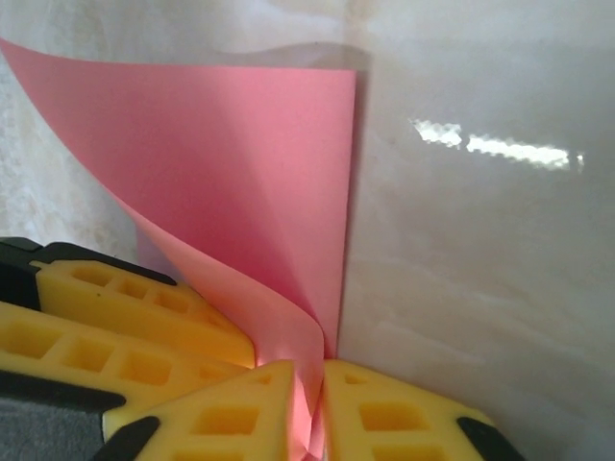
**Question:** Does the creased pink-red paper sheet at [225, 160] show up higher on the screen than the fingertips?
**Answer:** Yes.

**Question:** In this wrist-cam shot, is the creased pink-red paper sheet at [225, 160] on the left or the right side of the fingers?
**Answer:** The creased pink-red paper sheet lies to the gripper's left.

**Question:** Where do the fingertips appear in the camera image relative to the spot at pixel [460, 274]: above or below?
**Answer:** The fingertips appear below the spot at pixel [460, 274] in the camera image.

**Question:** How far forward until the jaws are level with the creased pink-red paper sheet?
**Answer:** Along where the gripper points, the separation between its tips and the creased pink-red paper sheet is 2.1 centimeters.

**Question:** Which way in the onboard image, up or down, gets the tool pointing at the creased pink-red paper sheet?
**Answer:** To point straight at the creased pink-red paper sheet, the robot's hand shifts in its camera picture up.

